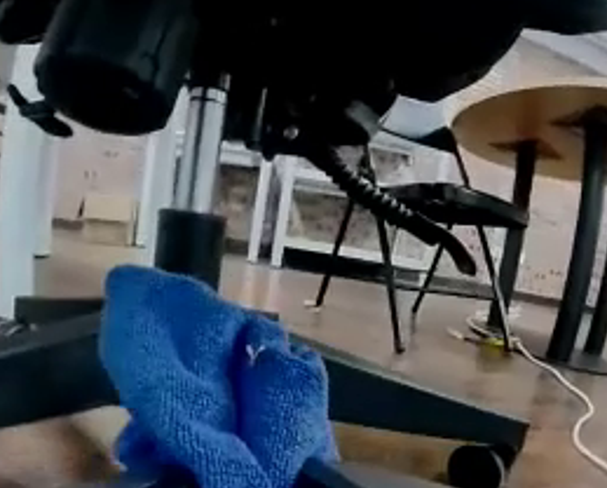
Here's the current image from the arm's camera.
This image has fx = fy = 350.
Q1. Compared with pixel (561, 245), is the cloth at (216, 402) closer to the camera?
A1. Yep

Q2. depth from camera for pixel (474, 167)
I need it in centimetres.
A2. 266.5cm

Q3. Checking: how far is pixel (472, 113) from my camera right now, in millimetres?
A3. 1142mm

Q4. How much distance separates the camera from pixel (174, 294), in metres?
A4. 0.112m

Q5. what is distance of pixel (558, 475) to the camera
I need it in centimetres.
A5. 36.1cm

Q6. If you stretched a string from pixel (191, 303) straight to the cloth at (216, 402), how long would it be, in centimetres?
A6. 3.4cm

